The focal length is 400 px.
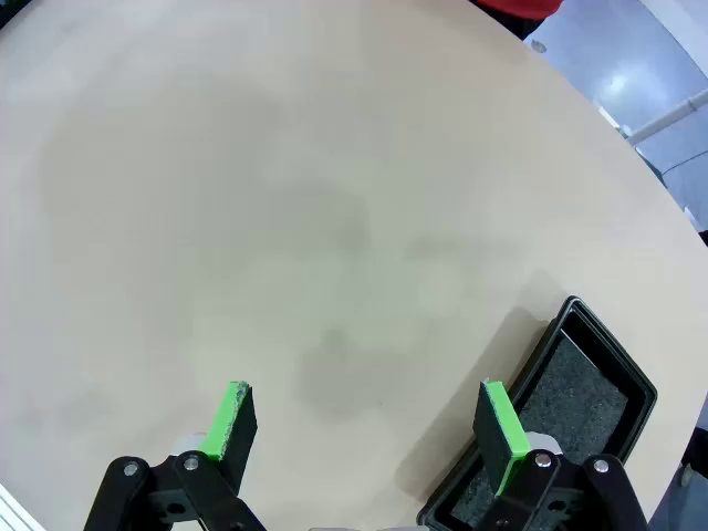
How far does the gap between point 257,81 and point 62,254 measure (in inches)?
7.60

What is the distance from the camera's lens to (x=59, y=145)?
23.8 cm

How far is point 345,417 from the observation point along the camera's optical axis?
0.809 feet

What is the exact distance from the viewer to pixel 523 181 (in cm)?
29.5

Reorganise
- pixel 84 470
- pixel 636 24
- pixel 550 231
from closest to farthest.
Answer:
1. pixel 84 470
2. pixel 550 231
3. pixel 636 24

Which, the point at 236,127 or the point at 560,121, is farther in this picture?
the point at 560,121

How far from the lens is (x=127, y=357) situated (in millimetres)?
229

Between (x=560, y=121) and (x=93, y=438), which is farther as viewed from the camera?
(x=560, y=121)

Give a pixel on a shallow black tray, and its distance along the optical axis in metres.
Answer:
(581, 399), 0.262 metres

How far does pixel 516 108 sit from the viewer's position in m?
0.305

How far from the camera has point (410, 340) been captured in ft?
0.856

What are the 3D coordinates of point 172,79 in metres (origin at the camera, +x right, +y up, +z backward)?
(-0.143, 0.152, -0.260)

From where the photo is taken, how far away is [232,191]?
0.256m

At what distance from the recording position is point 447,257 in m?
0.274

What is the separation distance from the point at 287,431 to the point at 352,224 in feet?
0.471

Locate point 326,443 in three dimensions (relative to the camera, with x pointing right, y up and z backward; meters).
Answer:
(-0.019, -0.109, -0.242)

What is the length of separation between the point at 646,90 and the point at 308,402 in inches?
71.33

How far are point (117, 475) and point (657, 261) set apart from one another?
429 millimetres
